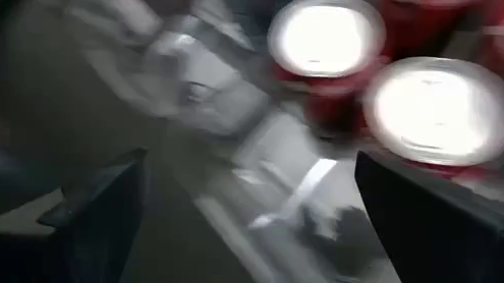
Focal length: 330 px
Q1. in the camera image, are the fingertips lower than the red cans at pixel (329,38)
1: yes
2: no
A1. 1: yes

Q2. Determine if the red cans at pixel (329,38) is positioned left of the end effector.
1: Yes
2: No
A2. 2: No

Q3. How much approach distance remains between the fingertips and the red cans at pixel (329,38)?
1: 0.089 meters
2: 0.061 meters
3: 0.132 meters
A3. 1: 0.089 meters

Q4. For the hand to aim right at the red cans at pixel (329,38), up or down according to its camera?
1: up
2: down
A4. 1: up

